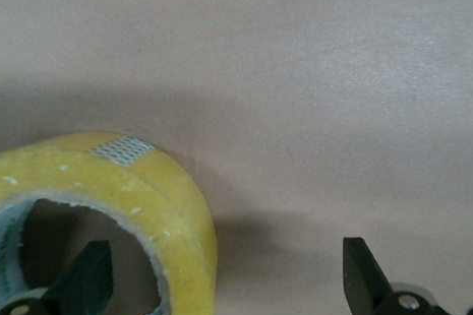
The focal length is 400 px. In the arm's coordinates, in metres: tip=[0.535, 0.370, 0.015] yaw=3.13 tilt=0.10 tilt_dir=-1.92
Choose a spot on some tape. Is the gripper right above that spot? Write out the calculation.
Tape: pixel (112, 173)
Where the gripper would land: (228, 235)
Gap right in the image ≈ -0.036 m
Gap up in the image ≈ 0.038 m
Image right, in the arm's axes = (cos(yaw), sin(yaw)) = (cos(3.13), sin(3.13)) = (-1.000, 0.012)
Image up, in the arm's axes = (-sin(yaw), cos(yaw)) = (-0.012, -1.000)
Move = gap right × image right + gap up × image up = -0.036 × (-1.000, 0.012) + 0.038 × (-0.012, -1.000) = (0.036, -0.038) m
New position = tip + move = (0.535, 0.370) + (0.036, -0.038) = (0.571, 0.332) m
Length of the move = √(0.036² + (-0.038)²) = 0.052 m
Lined up (within 0.02 m)? 0.052 ≥ 0.02, so no
